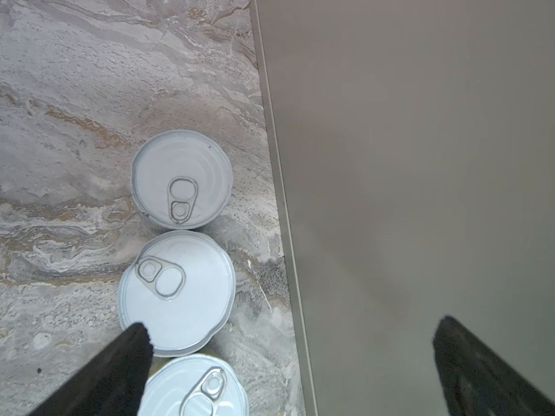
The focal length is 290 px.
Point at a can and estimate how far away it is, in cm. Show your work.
Position in the image: (183, 173)
Opposite edges: (181, 130), (181, 229)
Apparent size = 229 - 130 = 99 px
True size ≈ 7.3 cm
Distance = focal length * true size / apparent size = 290 * 7.3 / 99 = 21.4 cm
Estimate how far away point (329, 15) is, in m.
0.216
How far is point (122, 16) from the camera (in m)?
0.315
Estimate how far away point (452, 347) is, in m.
0.083
